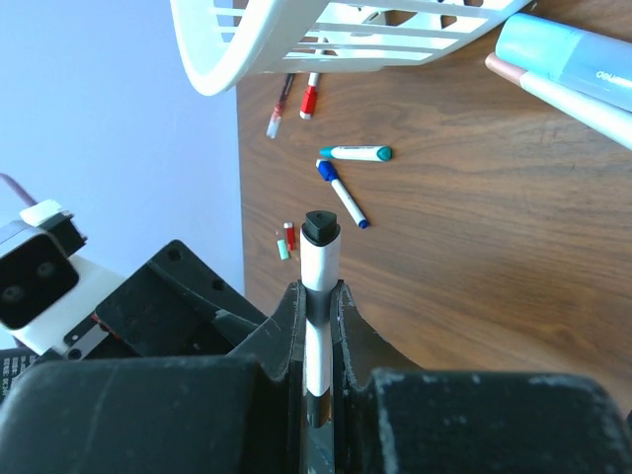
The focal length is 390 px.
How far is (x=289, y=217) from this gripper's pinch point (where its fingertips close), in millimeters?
436

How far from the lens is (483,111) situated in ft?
0.816

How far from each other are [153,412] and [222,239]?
2.780 feet

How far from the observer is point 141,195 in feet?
2.506

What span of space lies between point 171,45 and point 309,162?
0.443 m

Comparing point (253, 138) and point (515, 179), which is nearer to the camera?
point (515, 179)

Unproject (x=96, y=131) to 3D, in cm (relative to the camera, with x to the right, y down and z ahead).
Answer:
(-41.8, -20.4, 70.5)

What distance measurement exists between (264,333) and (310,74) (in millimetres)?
413

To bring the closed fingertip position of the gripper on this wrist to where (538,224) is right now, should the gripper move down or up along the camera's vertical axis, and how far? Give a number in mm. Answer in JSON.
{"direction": "up", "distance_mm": 29}

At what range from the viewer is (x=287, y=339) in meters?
0.089

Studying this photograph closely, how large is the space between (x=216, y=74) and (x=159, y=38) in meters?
0.633

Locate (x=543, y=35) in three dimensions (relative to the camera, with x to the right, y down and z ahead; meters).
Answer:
(0.109, -0.103, 0.190)

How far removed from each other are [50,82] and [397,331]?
712 mm

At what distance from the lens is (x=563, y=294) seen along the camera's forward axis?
8.43 inches

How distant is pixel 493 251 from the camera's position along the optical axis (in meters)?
0.254

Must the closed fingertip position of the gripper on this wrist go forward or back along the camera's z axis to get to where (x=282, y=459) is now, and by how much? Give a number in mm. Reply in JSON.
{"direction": "back", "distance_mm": 86}

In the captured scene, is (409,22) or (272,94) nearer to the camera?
(409,22)

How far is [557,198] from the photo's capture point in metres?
0.211

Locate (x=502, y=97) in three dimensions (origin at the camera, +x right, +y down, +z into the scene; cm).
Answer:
(10.9, -8.9, 23.5)

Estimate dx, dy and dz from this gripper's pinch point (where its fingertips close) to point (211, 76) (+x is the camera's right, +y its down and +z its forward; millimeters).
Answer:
(-61, -111, 66)

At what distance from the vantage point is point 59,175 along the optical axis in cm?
69.8

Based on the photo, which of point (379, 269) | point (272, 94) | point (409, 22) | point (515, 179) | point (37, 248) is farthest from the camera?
point (272, 94)

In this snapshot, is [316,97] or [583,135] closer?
[583,135]

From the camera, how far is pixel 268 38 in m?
0.156

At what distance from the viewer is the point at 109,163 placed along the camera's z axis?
72.7cm

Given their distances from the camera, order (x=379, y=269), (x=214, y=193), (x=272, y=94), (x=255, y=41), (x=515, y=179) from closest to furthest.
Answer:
1. (x=255, y=41)
2. (x=515, y=179)
3. (x=379, y=269)
4. (x=272, y=94)
5. (x=214, y=193)

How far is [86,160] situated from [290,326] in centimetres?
76.8
